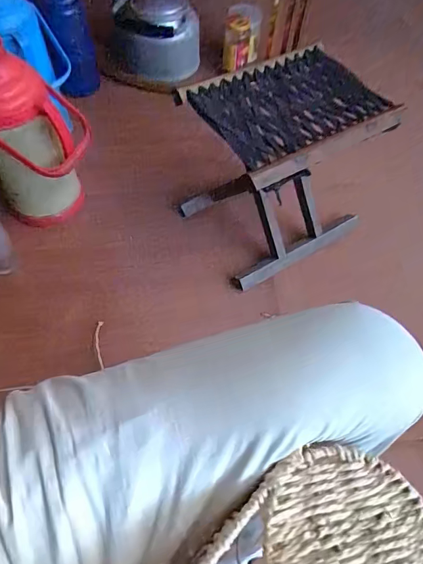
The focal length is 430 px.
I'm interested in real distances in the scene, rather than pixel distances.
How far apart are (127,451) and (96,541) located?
0.201 feet

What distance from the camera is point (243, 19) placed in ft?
3.646

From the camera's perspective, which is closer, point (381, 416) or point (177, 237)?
point (381, 416)

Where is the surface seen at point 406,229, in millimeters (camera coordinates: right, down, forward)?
(451, -120, 984)

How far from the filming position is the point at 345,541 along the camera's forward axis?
10.43 inches

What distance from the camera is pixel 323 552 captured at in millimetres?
261

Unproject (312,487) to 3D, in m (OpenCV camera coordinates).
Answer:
(0.066, 0.135, 0.281)

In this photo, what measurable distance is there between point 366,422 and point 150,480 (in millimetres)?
152

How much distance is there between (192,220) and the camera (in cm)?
96.2

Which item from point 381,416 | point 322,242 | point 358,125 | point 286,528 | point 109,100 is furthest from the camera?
point 109,100

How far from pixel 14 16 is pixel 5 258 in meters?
0.481

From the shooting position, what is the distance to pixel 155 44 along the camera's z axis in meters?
1.123

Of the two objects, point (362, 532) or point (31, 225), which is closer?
point (362, 532)

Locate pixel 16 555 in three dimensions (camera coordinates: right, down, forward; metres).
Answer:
(-0.127, 0.177, 0.277)

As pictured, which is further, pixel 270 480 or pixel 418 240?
pixel 418 240

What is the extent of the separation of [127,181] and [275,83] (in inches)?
16.01

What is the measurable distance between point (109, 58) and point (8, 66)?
0.532 m

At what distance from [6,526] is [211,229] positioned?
2.408ft

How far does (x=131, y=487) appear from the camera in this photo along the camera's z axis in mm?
289

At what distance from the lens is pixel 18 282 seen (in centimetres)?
88.8

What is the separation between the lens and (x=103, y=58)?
3.808ft

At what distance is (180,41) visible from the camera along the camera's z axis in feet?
3.748

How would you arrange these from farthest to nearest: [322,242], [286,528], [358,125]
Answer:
[322,242]
[358,125]
[286,528]
